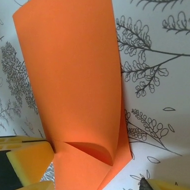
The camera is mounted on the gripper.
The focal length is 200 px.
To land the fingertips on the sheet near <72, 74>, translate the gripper 1.5 centimeters left, 4.5 centimeters up and 4.3 centimeters forward.
